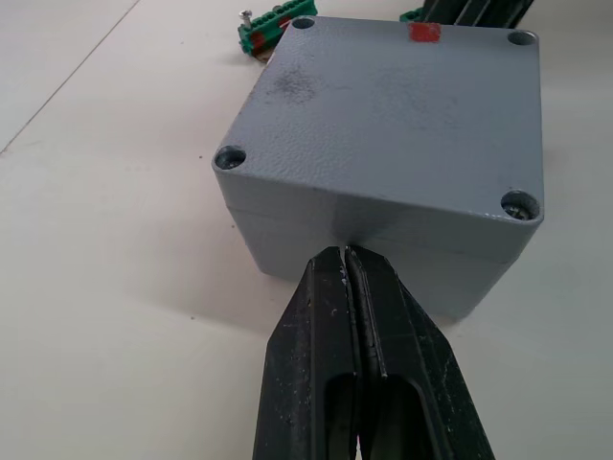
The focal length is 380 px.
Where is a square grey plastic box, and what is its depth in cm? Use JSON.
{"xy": [379, 139], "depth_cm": 9.0}
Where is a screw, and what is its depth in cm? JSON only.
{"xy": [245, 14], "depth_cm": 19.6}
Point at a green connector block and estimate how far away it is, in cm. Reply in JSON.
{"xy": [261, 37], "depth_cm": 20.5}
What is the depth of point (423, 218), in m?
0.082
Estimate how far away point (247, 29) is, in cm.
20.3
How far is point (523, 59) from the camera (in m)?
0.103
